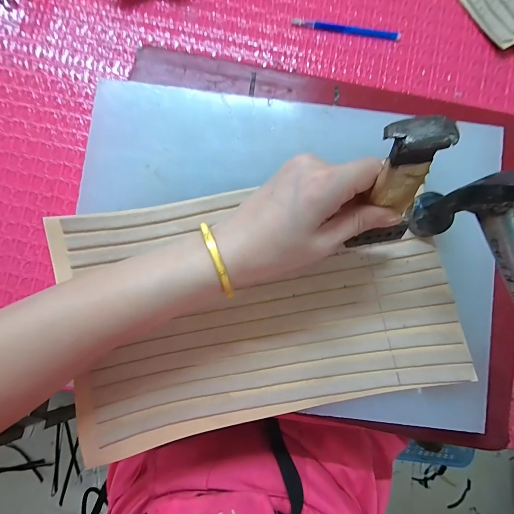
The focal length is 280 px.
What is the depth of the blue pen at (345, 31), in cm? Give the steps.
Edge pixels: (291, 22), (400, 37)
Real span across the line of sight ≈ 11.4 cm
Apparent span = √((400 − 291)² + (37 − 22)²) = 110 px
Depth = focal length × real span ÷ apparent span = 280 × 11.4 ÷ 110 = 29.0 cm
